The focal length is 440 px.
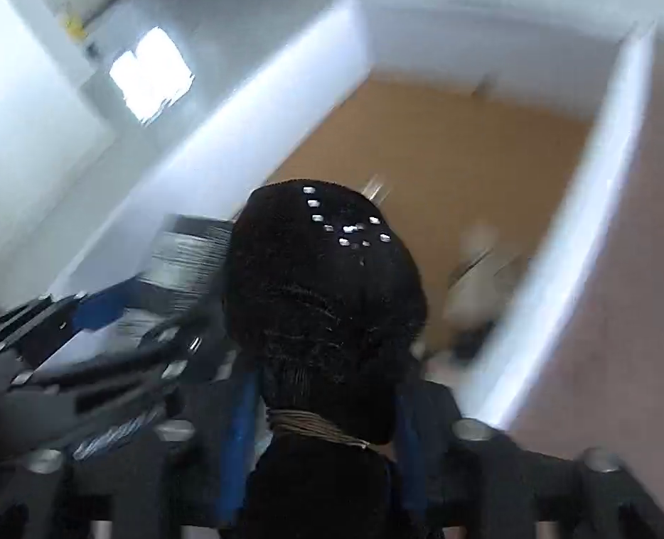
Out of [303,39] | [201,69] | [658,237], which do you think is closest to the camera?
[658,237]

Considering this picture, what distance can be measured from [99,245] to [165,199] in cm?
6.8

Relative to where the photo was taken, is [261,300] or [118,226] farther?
[118,226]

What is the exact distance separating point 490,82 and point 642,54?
0.573 ft

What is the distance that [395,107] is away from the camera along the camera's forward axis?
41.7 cm

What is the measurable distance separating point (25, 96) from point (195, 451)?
197.6 cm

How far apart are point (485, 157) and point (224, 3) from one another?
2.88 m

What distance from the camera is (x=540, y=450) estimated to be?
0.22 m

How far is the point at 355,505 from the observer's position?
85mm

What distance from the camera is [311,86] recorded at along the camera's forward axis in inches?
15.93

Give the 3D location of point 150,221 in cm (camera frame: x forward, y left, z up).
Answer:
(34.3, 15.1, 3.8)

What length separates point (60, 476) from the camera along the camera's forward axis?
0.06 metres

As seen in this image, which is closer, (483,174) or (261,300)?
(261,300)

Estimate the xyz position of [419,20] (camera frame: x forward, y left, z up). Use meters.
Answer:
(0.380, -0.089, 0.246)

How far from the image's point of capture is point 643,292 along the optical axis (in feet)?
0.80

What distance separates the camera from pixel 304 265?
0.348 ft

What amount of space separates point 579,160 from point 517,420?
0.689ft

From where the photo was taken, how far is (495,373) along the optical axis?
0.17m

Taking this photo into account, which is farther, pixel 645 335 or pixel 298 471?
pixel 645 335

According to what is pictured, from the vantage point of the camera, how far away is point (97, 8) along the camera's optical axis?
11.856 ft

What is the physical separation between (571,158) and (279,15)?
220.9 cm

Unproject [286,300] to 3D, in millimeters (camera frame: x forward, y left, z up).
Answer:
(105, 11, -7)

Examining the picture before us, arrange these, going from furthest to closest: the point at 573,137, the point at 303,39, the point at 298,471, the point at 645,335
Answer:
the point at 303,39, the point at 573,137, the point at 645,335, the point at 298,471
